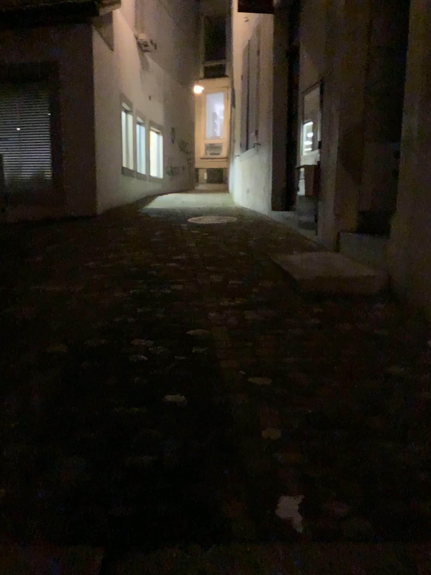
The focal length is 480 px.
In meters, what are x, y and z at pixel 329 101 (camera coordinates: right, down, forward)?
(1.08, -1.68, 4.48)

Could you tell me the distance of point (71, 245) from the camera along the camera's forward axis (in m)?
4.68

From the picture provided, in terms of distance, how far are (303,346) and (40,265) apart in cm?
238

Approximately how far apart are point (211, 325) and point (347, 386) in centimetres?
90

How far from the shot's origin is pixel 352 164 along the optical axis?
173 inches

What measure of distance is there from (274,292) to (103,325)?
1228 mm

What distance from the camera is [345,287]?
325 centimetres

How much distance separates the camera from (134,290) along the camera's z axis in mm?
3361

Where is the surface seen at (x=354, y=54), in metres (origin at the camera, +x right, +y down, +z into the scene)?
(1.24, -2.01, 4.24)

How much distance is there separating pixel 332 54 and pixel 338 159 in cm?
95

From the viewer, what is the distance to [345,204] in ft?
14.7

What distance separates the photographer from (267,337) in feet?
8.75

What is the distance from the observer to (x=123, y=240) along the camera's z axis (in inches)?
194

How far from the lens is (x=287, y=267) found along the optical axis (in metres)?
3.84

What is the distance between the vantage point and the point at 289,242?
4945 millimetres

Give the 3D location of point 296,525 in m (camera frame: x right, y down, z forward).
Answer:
(0.24, 0.73, 1.42)

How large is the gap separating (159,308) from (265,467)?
1555 mm

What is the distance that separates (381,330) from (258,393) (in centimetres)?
99
